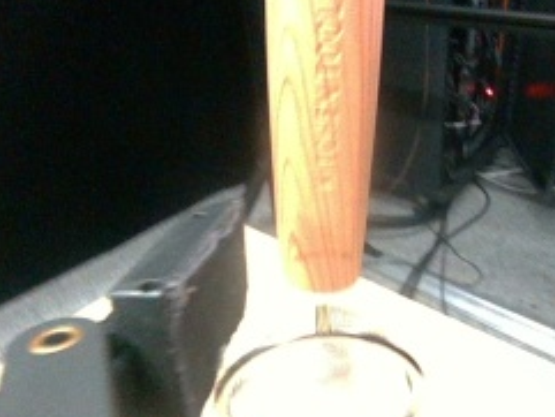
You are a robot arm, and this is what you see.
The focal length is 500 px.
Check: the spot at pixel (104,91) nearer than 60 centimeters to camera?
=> No.
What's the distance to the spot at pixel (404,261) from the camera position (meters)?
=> It's about 1.511 meters away.
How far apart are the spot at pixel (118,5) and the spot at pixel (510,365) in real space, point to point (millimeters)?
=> I'd say 1129 millimeters.
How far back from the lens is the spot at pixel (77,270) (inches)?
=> Estimated at 54.6 inches.
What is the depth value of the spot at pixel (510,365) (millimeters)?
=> The spot at pixel (510,365) sits about 451 millimeters away.
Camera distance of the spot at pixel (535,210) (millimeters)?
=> Maybe 1655 millimeters.
